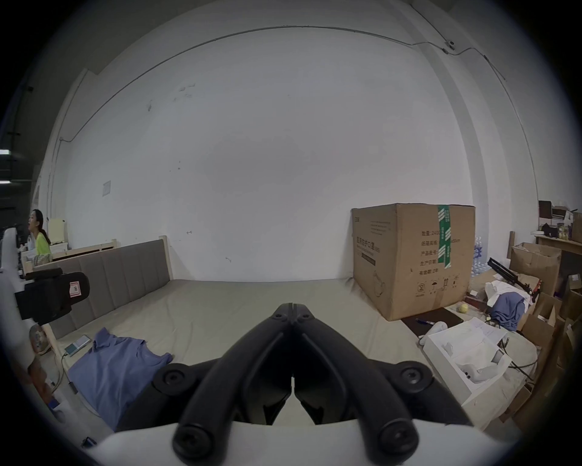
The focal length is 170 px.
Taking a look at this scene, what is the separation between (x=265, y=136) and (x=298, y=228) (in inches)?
28.91

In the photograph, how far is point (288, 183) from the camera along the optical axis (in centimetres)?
118.2

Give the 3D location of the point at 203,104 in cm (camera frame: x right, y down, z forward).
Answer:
(-78.4, -116.1, 114.5)

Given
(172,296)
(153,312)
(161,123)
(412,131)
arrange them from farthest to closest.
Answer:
(161,123) > (412,131) > (172,296) > (153,312)

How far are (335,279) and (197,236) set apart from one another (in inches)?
43.31

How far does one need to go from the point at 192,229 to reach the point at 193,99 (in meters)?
1.26

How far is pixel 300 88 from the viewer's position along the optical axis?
1102mm

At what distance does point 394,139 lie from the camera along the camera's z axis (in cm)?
109.9

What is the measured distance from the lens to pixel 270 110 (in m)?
1.14

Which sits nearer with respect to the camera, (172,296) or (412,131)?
(172,296)

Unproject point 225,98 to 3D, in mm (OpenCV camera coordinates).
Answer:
(-570, -1176, 1135)

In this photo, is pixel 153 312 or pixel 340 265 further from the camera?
pixel 340 265

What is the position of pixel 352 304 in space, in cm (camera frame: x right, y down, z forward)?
(31.7, 36.3, 80.2)

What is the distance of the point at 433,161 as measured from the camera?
108.1cm

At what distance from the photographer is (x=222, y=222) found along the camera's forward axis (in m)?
1.23

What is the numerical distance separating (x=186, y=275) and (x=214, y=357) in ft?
3.42

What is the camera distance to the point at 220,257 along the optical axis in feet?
4.10

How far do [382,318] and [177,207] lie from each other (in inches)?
62.48

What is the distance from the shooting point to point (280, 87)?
110.8cm

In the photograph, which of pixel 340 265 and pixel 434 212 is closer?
pixel 434 212

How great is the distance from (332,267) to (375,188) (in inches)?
26.08

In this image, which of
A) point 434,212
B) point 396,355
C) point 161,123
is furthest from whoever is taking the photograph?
point 161,123

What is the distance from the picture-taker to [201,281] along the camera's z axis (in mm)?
1228
